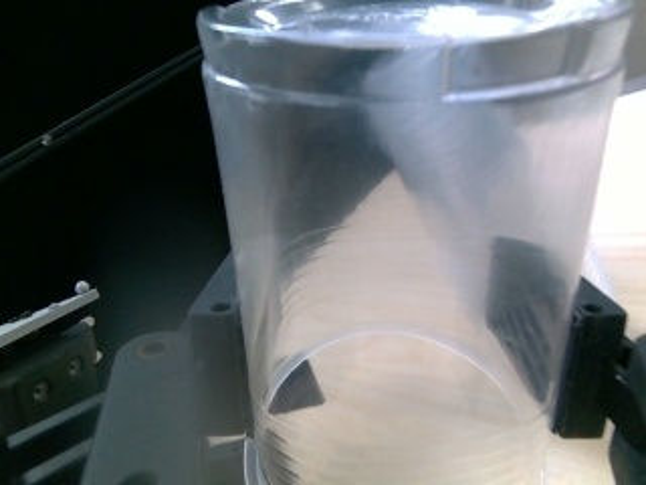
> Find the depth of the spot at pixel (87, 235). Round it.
About 1.18 m
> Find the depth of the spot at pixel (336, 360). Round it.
About 0.07 m
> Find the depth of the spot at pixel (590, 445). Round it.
About 0.19 m
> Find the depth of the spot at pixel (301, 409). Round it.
About 0.07 m
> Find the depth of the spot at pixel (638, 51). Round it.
About 1.28 m
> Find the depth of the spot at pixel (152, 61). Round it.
About 1.28 m
